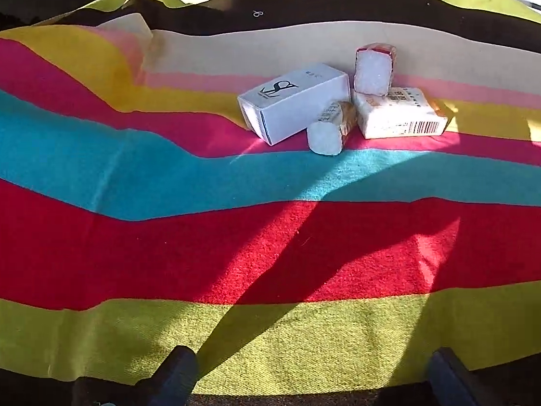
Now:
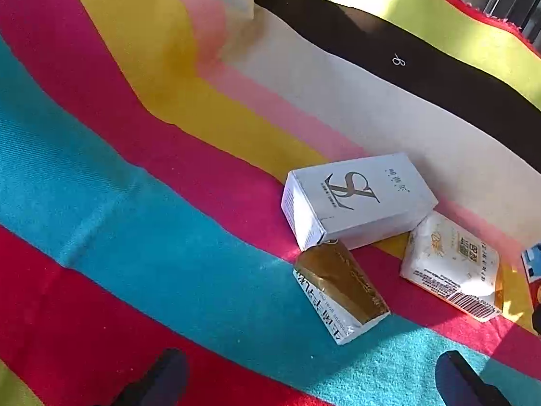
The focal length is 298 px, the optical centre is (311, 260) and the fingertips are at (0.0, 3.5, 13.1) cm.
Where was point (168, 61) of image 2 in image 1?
[117, 79]
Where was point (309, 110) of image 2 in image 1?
[218, 73]
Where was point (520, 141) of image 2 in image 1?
[373, 13]
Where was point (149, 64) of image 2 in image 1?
[106, 84]
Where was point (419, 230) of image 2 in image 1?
[356, 103]
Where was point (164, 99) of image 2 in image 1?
[123, 101]
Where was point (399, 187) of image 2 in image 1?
[314, 76]
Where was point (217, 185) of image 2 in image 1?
[181, 127]
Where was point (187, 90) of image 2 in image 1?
[134, 92]
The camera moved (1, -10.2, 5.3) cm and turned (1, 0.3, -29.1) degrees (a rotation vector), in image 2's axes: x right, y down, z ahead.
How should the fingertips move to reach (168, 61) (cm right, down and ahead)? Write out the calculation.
In image 1: (117, 79)
Lens distortion: large, but it has little effect on this depth
Corrected for the turn = (117, 79) rotated by (-1, -0.3, 29.1) degrees = (228, 15)
Parallax in x = 228 - 168 = 60 px
Pixels from centre = 228 - 311 = -83 px
Depth = (focal length × move right - pixels from centre × move ahead) / parallax = (298 × 1 - (-83) × 5.3) / 60 = (298 - (-439.9)) / 60 = 737.9 / 60 = 12.3 cm
Right of the camera ≈ -7.9 cm
Down from the camera ≈ -11.0 cm
From the fingertips = (right, down, depth) - fingertips = (-7.9, -11.0, 12.3) - (0.0, 3.5, 13.1) = (-7.9, -14.5, -0.8) cm
Between the fingers? no
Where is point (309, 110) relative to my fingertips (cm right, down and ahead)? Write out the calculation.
In image 1: (218, 73)
Lens distortion: too large to triangulate
Depth ≈ 21.2 cm
Right of the camera ≈ -0.2 cm
Down from the camera ≈ -11.8 cm
From the fingertips = (right, down, depth) - fingertips = (-0.2, -11.8, 21.2) - (0.0, 3.5, 13.1) = (-0.2, -15.3, 8.1) cm
Between the fingers? no
